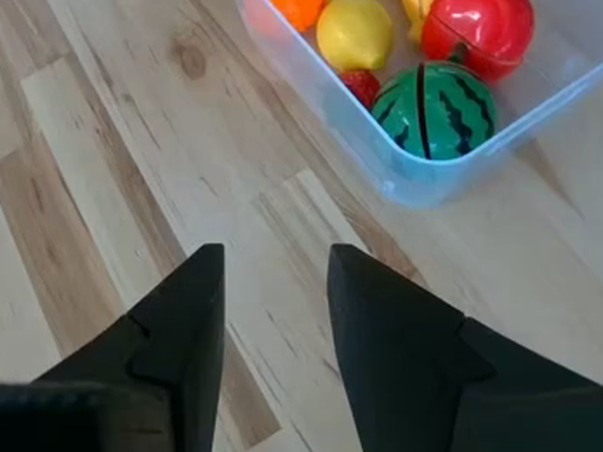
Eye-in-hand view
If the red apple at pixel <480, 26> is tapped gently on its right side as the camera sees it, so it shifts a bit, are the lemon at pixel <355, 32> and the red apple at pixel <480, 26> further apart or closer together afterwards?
closer together
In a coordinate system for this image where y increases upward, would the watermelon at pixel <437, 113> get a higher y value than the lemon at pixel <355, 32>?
no
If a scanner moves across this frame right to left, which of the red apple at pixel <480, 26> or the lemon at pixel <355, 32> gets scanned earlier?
the red apple
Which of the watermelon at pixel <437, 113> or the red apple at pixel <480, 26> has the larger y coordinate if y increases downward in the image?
the watermelon
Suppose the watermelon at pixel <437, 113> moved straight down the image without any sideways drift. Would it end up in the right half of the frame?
yes
